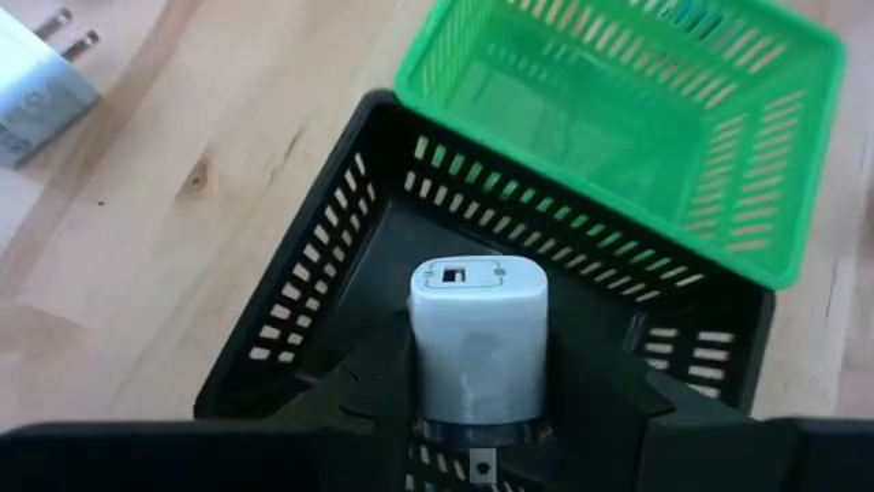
Q: Measuring sideways from the green tray at (660, 100), which edge of the frame, left or right, could a ruler reach in the shortest distance?
A: right
Q: If the robot shifts sideways to the camera's left, does it go away from or toward the green tray at (660, 100)?
A: away from
